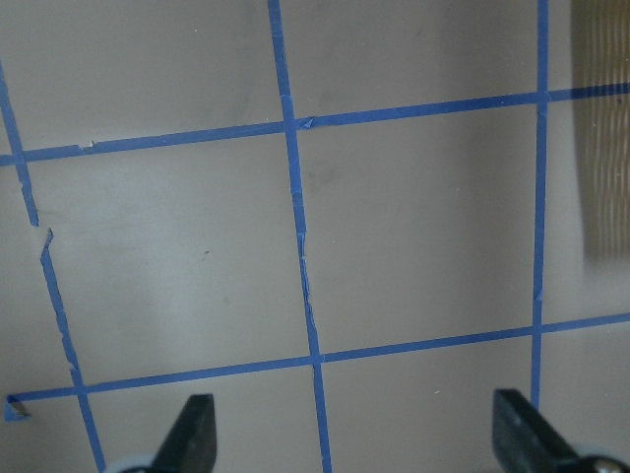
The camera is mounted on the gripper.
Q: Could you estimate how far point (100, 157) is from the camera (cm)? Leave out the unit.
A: 41.2
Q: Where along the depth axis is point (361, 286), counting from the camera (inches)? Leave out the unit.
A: 18.3
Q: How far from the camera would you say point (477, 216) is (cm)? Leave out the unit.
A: 45.4
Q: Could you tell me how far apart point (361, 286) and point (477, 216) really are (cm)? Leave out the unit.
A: 13.5
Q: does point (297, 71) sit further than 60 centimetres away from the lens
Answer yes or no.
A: no
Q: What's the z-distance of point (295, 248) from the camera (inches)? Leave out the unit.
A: 17.7
